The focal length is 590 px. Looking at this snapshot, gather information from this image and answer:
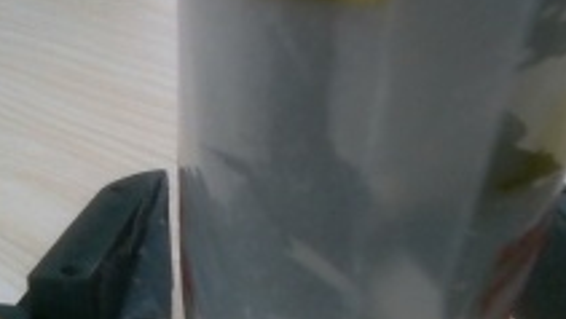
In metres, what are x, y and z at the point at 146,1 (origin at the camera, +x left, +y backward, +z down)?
(0.095, -0.408, -0.110)

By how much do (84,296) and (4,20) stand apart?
0.356 metres

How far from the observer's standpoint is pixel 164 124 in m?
0.274

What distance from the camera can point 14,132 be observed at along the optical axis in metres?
0.265

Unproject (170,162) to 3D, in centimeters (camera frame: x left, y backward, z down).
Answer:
(4.8, -25.0, 0.1)

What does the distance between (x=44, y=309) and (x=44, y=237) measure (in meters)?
0.153

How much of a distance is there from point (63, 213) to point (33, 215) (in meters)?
0.011

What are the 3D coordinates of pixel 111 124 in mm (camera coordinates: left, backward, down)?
(80, -272, -16)

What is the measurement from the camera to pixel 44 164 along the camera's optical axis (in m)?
0.245

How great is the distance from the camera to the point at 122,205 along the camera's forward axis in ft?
0.283

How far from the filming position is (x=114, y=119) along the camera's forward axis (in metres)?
0.277

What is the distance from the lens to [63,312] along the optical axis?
6.7 centimetres

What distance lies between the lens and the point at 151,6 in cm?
39.9

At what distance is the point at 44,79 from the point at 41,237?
129mm

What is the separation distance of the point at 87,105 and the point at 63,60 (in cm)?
5.6

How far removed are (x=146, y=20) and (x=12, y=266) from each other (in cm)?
22.4

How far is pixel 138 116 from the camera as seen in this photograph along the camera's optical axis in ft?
0.917

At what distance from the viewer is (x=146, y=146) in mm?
259
